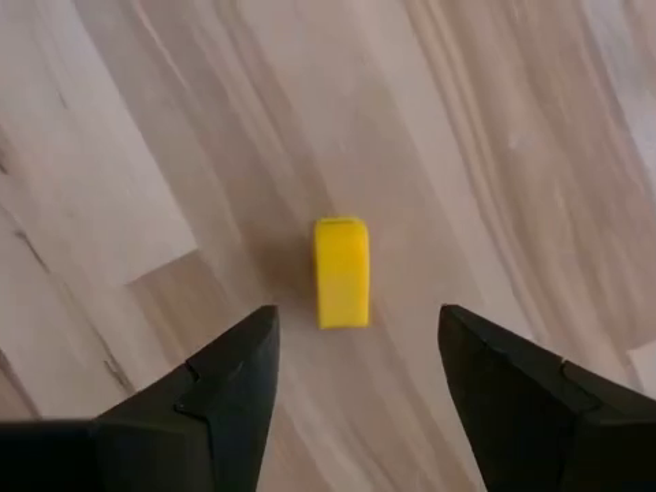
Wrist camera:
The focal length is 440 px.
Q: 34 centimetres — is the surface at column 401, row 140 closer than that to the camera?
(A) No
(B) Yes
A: (B) Yes
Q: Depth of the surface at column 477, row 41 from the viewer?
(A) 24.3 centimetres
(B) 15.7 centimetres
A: (B) 15.7 centimetres
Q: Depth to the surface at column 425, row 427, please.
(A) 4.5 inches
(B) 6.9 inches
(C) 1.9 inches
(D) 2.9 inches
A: (B) 6.9 inches
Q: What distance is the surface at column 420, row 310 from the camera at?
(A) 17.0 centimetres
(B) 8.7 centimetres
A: (A) 17.0 centimetres
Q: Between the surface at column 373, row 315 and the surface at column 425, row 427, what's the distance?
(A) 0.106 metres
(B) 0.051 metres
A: (B) 0.051 metres
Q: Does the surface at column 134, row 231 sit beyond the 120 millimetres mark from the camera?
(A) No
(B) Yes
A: (B) Yes
